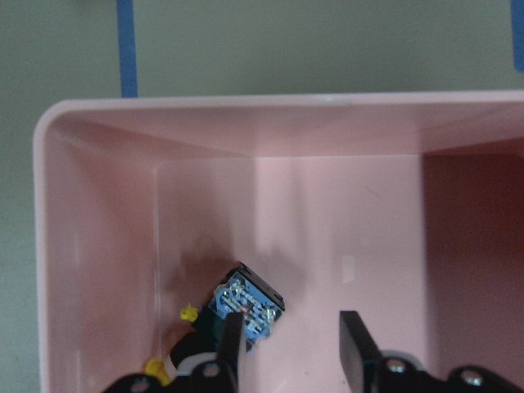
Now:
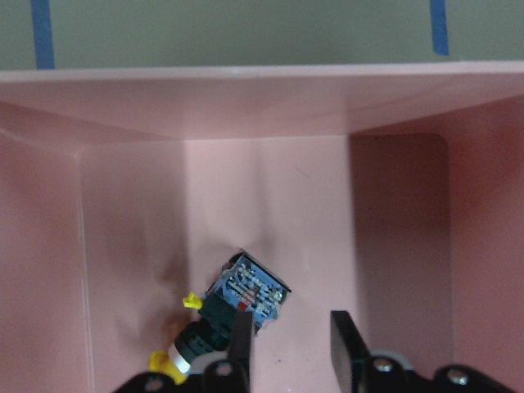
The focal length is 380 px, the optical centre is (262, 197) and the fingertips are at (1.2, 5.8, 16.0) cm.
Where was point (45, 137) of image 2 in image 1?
[127, 153]
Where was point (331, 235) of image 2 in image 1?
[400, 254]
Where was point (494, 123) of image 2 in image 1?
out of view
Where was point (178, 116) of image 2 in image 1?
[252, 137]
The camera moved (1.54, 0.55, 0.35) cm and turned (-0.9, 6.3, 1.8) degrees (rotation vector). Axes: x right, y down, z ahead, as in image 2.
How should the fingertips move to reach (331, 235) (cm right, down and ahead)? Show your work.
Match in image 1: (400, 254)
Lens distortion: small
Corrected for the turn = (400, 254) rotated by (0.9, -6.3, -1.8) degrees = (356, 243)
Disparity in x = 356 - 331 = 25 px
Pixels from centre = 356 - 262 = 94 px
Depth = (focal length · move right - pixels from centre · move ahead) / disparity = (380 · 1.54 - 94 · 0.35) / 25 = (585.2 - 32.9) / 25 = 552.3 / 25 = 22.1 cm
Right of the camera = (x - centre x) · depth / focal length = (331 - 262) · 22.1 / 380 = 4.0 cm
Down from the camera = (y - centre y) · depth / focal length = (235 - 197) · 22.1 / 380 = 2.2 cm
Offset = (right, down, depth) - fingertips = (4.0, 2.2, 22.1) - (1.2, 5.8, 16.0) = (2.8, -3.6, 6.1) cm
If I closed now, would that point be between the fingertips? no
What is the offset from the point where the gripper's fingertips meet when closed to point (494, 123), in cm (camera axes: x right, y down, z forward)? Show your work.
Match in image 1: out of view, so can't triangulate
Depth by eye ≈ 18.9 cm
Right of the camera = (x - centre x) · depth / focal length = (494 - 262) · 18.9 / 380 = 11.5 cm
Down from the camera = (y - centre y) · depth / focal length = (123 - 197) · 18.9 / 380 = -3.7 cm
Offset = (right, down, depth) - fingertips = (11.5, -3.7, 18.9) - (1.2, 5.8, 16.0) = (10.3, -9.5, 2.9) cm
If I closed now, would that point be between the fingertips? no
